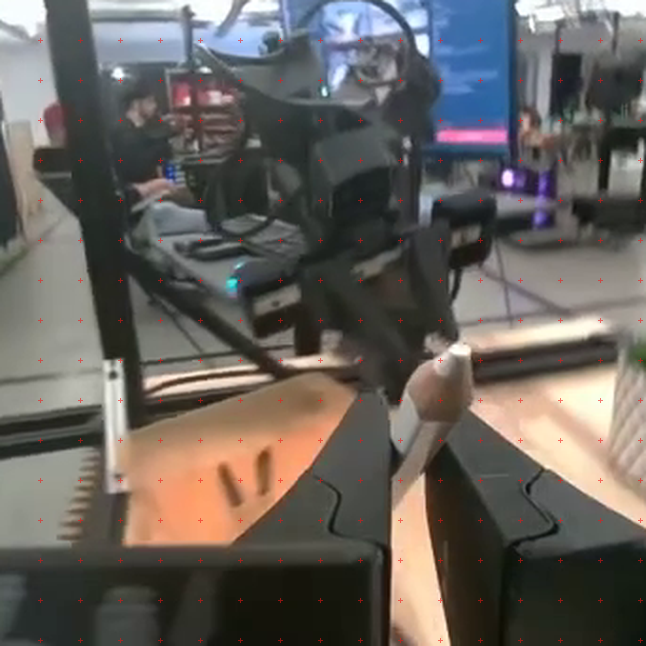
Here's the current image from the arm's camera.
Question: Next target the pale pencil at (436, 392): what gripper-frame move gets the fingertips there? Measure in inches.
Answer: 0.1 inches right, 0.5 inches up, 0.7 inches back

